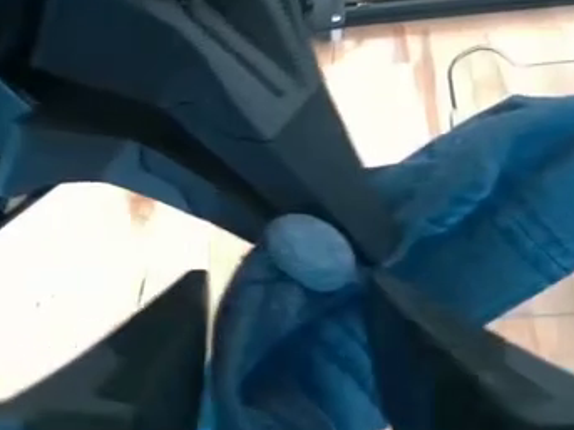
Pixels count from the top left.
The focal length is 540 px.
How much distance separates the camera from the gathered crown cloth seen at (278, 337)?
101 millimeters
Pixel (442, 325) or pixel (337, 405), which one's closer?
Pixel (442, 325)
Is the button seen at (308, 248) less than 76 millimeters away from where the picture was taken? Reply YES or NO.
NO
Find how much deeper pixel (99, 226) is than the hat seen at (524, 186) in this image.
347 millimeters
